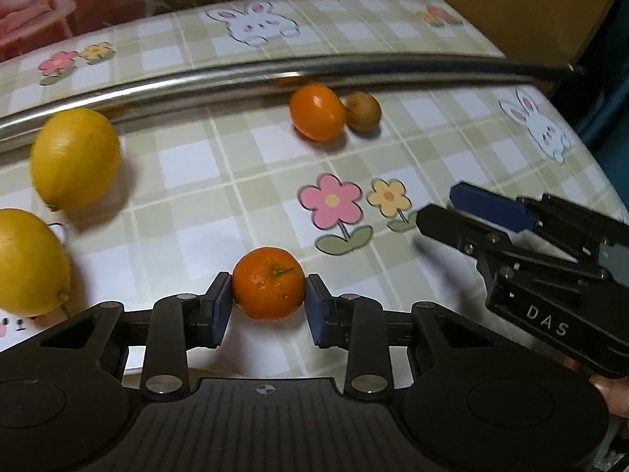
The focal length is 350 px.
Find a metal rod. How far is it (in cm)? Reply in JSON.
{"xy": [220, 83], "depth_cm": 23.4}
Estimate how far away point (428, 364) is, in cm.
7.0
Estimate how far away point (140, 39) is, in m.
0.30
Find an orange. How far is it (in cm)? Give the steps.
Location: (266, 279)
Opposite edges: (268, 247), (268, 319)
Size in pixels = 319 - 247 = 72 px
Actual size ≈ 3.2 cm
Depth = focal length * actual size / size in pixels = 350 * 3.2 / 72 = 15.6 cm
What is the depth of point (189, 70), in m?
0.23
